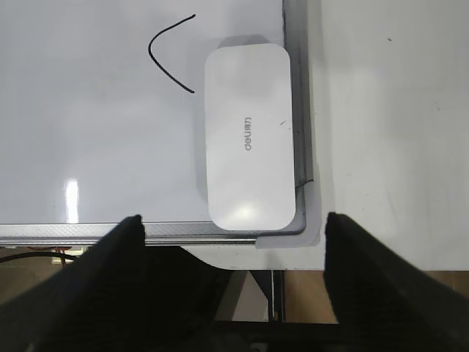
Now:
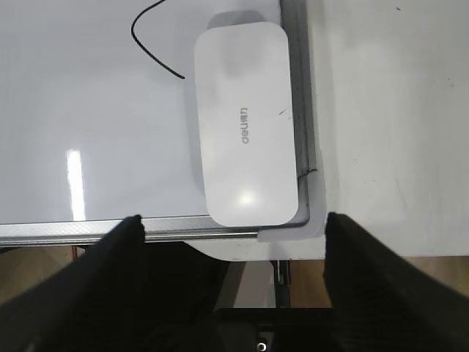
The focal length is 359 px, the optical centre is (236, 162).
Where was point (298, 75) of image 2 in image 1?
[298, 94]
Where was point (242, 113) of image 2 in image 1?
[246, 122]
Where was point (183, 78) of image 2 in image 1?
[193, 92]
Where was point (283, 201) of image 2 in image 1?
[281, 206]
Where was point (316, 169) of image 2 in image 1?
[312, 180]
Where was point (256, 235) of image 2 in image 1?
[254, 241]
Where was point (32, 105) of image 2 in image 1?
[50, 112]
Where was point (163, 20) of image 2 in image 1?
[178, 41]
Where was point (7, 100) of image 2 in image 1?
[27, 107]
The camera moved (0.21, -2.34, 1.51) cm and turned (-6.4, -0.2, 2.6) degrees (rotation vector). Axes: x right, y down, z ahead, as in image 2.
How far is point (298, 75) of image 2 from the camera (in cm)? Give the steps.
In image 1: (298, 94)
Lens distortion: small
Without the rotation = (298, 94) rotated by (6.4, 0.2, -2.6) degrees = (297, 48)
Parallax in y = 48 - 75 = -27 px
Pixels from centre = 48 - 162 = -114 px
Depth = (focal length · move down - pixels from centre · move ahead) / parallax = (359 · (-2.34) - (-114) · 1.51) / (-27) = (-840.06 - (-172.14)) / (-27) = -667.92 / (-27) = 24.7 cm
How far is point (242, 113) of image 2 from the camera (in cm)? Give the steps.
In image 1: (246, 122)
Lens distortion: small
Without the rotation = (246, 122) rotated by (6.4, 0.2, -2.6) degrees = (245, 80)
Parallax in y = 80 - 113 = -33 px
Pixels from centre = 80 - 162 = -82 px
Depth = (focal length · move down - pixels from centre · move ahead) / parallax = (359 · (-2.34) - (-82) · 1.51) / (-33) = (-840.06 - (-123.82)) / (-33) = -716.24 / (-33) = 21.7 cm
